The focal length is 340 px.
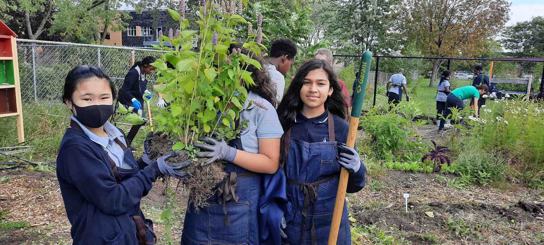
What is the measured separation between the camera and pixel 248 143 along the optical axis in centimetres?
174

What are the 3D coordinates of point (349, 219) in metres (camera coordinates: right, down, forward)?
(0.85, 1.06, 3.70)

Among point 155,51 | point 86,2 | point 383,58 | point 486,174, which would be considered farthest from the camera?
point 383,58

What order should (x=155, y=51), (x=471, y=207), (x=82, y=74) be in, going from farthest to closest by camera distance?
(x=155, y=51), (x=471, y=207), (x=82, y=74)

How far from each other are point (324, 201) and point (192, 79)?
990 millimetres

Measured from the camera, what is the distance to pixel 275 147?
1.74 meters

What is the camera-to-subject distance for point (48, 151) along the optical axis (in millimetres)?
5812

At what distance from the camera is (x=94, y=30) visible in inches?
850

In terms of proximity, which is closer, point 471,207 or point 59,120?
point 471,207

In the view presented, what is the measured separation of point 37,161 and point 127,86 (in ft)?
6.03

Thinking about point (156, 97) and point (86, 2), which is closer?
point (156, 97)

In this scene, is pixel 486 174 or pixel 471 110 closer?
pixel 486 174

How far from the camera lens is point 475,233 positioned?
11.6 feet

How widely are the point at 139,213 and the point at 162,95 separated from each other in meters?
0.64

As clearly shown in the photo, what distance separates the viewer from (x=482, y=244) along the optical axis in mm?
3324

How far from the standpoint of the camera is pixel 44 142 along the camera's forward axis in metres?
5.95

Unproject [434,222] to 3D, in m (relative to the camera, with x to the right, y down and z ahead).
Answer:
(1.81, 1.11, 3.76)

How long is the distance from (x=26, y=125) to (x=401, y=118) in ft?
21.9

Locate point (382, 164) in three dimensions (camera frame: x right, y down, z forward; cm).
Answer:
(180, 68, 550)

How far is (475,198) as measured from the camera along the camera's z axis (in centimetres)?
447

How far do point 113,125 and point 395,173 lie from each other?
4566mm

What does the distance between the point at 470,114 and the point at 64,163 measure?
7.84 meters

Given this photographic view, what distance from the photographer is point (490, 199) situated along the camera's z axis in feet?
14.6
